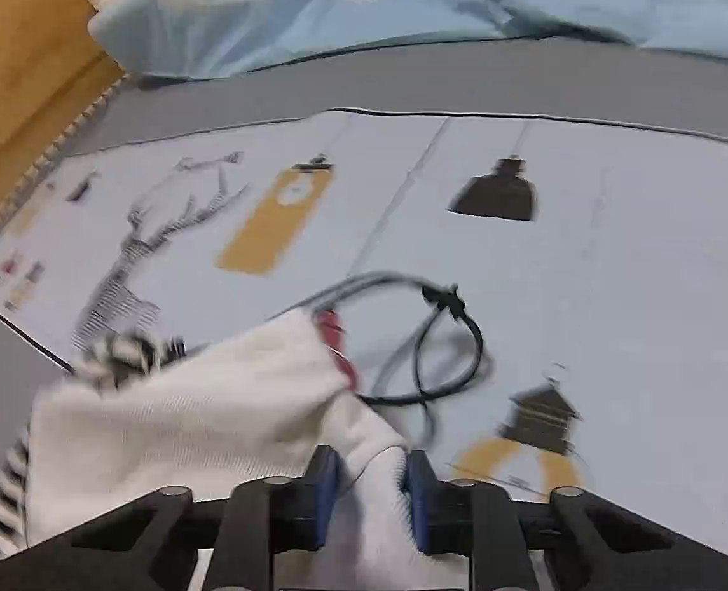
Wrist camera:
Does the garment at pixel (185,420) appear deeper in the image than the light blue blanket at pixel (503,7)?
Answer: No
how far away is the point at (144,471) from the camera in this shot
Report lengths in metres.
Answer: 0.148 m
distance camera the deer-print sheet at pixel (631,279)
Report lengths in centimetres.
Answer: 22.0 cm
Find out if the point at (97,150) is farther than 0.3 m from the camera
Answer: Yes
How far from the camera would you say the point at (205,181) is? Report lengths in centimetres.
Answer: 44.9 cm
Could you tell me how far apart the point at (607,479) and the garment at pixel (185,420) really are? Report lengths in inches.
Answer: 6.3 in
